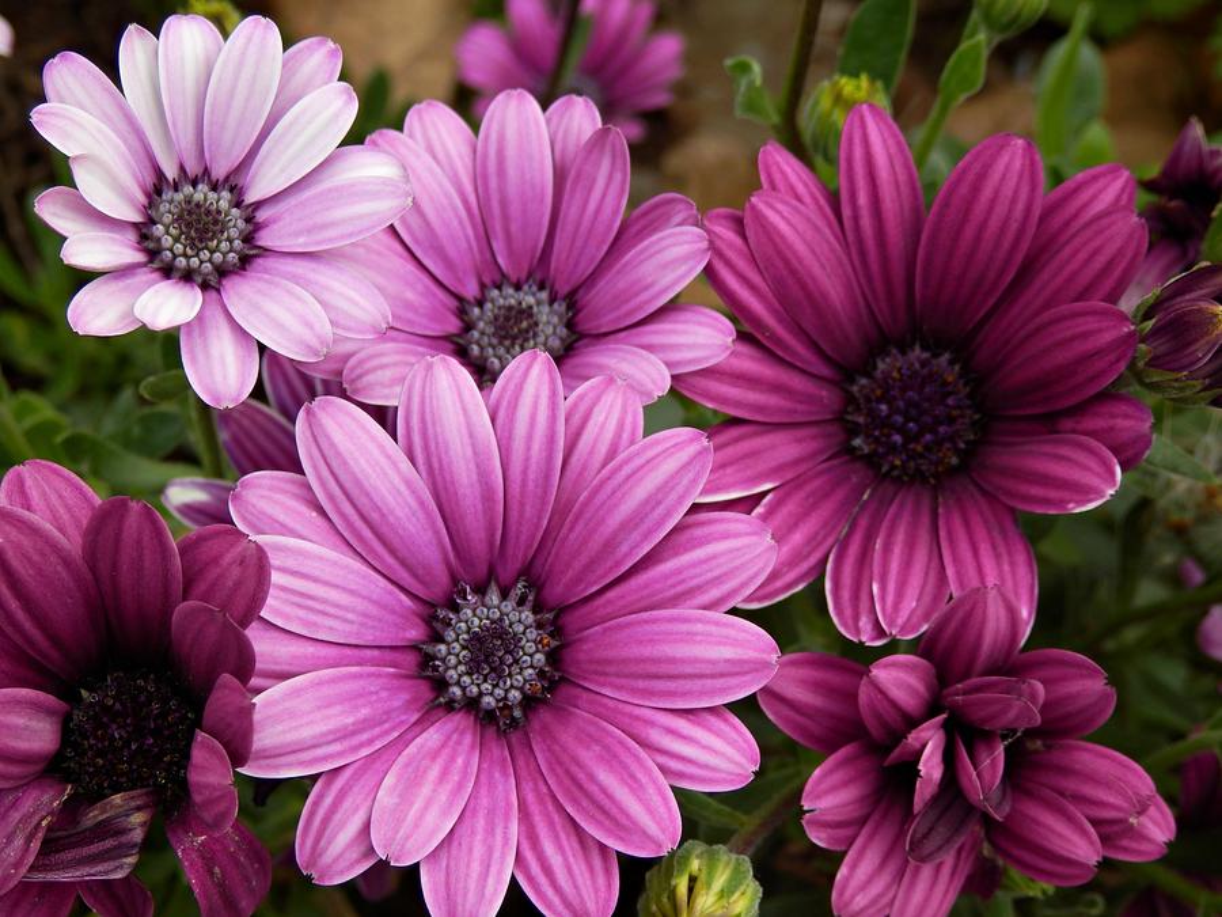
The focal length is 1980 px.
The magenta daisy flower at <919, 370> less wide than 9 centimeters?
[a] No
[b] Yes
[b]
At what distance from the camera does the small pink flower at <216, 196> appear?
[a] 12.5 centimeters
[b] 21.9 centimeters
[b]
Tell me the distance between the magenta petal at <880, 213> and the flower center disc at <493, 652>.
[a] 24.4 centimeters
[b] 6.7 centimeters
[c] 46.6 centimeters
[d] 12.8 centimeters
[b]
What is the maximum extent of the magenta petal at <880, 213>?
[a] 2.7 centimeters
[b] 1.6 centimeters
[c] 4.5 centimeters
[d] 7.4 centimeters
[a]
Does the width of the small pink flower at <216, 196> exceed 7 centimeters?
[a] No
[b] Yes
[a]
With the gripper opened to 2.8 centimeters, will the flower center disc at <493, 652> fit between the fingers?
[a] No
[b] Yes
[b]
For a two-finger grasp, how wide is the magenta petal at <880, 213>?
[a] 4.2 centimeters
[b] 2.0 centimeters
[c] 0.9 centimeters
[c]
